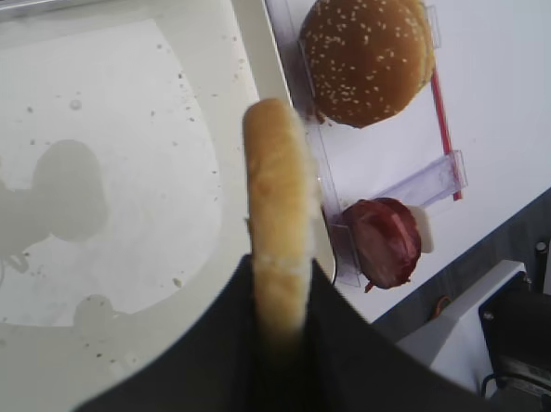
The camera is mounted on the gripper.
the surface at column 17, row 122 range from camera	23.4 cm
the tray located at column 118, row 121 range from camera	26.2 cm
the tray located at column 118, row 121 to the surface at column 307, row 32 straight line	12.9 cm
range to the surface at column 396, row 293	41.0 cm
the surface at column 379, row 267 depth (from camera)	31.2 cm
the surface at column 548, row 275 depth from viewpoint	179.2 cm
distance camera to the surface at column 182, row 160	28.5 cm
